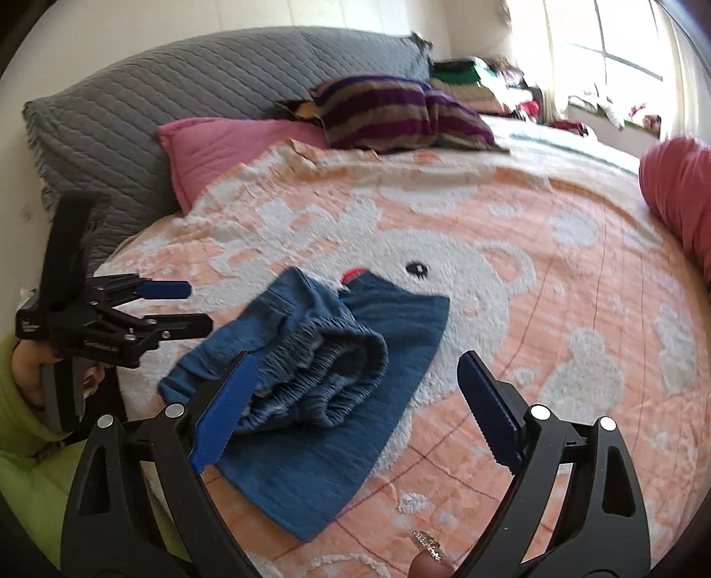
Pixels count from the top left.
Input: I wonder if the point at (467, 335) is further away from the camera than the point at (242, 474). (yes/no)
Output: Yes
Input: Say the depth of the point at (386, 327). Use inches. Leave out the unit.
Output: 9.3
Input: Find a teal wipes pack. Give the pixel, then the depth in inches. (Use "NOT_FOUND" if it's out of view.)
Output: NOT_FOUND
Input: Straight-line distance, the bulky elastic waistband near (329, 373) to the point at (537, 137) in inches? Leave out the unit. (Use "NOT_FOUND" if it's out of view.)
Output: 49.6
